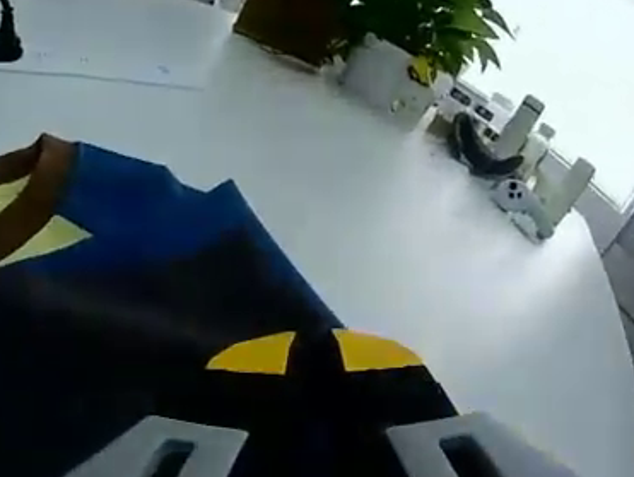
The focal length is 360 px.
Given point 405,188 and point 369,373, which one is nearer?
point 369,373

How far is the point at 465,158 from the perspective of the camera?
26.72 inches

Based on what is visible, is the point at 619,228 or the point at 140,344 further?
the point at 619,228

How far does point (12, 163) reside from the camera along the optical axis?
12.5 cm

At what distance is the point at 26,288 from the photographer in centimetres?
9.8

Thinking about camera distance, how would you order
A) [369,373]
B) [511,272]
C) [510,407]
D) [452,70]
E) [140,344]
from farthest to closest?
[452,70] → [511,272] → [510,407] → [140,344] → [369,373]

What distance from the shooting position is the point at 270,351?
0.329 feet

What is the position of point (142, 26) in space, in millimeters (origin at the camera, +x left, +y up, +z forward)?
(249, 285, 394)

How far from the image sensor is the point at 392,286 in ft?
0.749

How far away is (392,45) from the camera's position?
23.78 inches

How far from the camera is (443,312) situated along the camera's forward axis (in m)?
0.232

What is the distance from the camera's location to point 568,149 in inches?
67.40

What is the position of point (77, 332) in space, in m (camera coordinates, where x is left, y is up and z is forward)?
(0.081, -0.036, 0.101)

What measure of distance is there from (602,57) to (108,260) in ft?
7.914

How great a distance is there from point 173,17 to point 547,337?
2.308ft

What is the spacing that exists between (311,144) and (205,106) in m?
0.112

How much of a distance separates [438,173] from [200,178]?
38.9 cm

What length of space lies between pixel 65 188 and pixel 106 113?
102mm

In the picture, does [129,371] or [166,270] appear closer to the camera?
[129,371]

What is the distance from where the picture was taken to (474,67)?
1986 mm

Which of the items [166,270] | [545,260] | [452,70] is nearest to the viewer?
[166,270]

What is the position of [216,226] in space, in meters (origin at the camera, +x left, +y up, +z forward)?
(0.050, 0.005, 0.173)

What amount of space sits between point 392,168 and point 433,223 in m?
0.101
